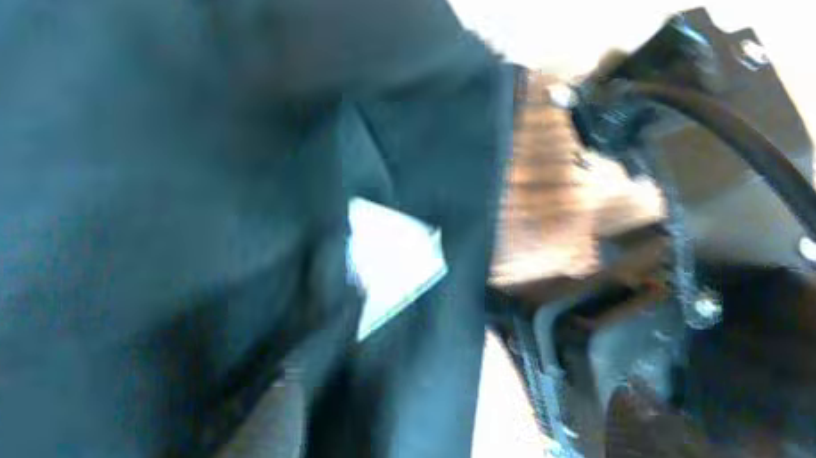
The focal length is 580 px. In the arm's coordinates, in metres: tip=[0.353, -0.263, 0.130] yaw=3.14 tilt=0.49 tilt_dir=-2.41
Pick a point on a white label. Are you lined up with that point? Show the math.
White label: at (398, 266)
Spot straight below the gripper: (321, 234)
Offset right in the picture ~ 0.030 m
Offset up in the picture ~ -0.014 m
Picture right, in the arm's axes = (cos(yaw), sin(yaw)) = (cos(3.14), sin(3.14)) = (-1.000, 0.002)
Picture up, in the arm's axes = (-sin(yaw), cos(yaw)) = (-0.002, -1.000)
Move = offset right * picture right + offset up * picture up = 0.030 * (-1.000, 0.002) + (-0.014) * (-0.002, -1.000) = (-0.030, 0.014) m
New position = tip + move = (0.353, -0.263) + (-0.030, 0.014) = (0.323, -0.249) m
Length of the move = sqrt((-0.030)**2 + 0.014**2) = 0.033 m
Lined up (within 0.02 m)? 0.033 >= 0.02, so no
